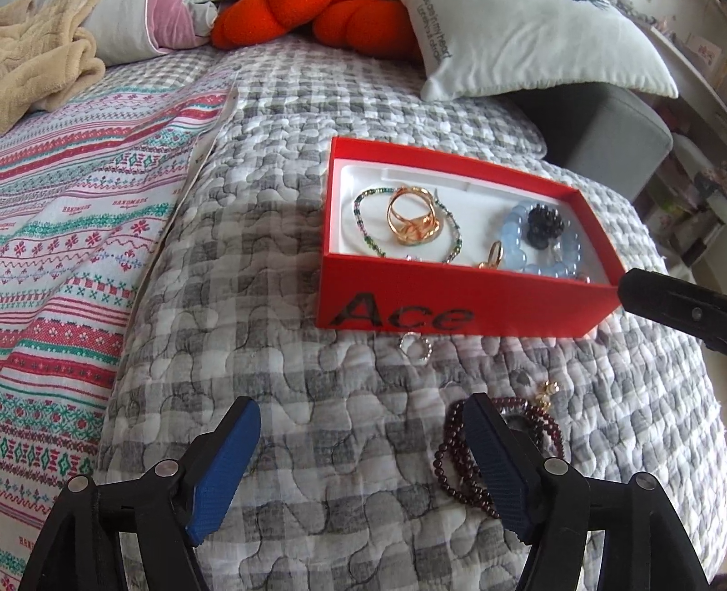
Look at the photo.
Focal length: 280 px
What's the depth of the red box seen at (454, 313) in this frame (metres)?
0.164 m
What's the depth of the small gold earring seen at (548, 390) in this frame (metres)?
0.171 m
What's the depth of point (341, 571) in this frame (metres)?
0.107 m
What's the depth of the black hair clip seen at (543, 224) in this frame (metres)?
0.178 m
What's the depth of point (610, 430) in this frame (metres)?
0.162 m
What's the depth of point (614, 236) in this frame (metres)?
0.280 m
